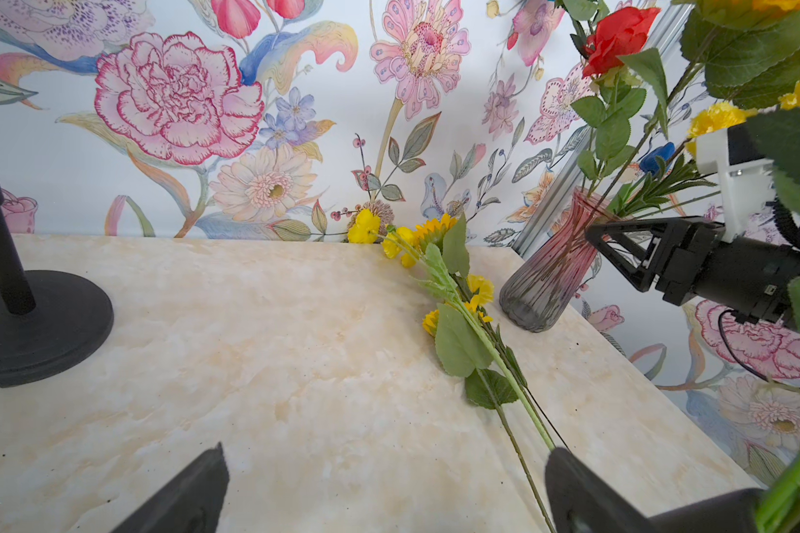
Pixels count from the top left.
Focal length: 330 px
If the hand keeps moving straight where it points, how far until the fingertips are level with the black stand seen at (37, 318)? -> The black stand seen at (37, 318): 16.7 centimeters.
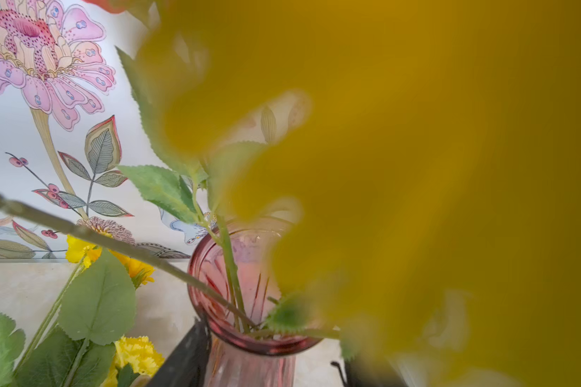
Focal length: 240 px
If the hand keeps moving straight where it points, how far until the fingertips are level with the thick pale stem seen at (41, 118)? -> The thick pale stem seen at (41, 118): 23.5 centimeters.
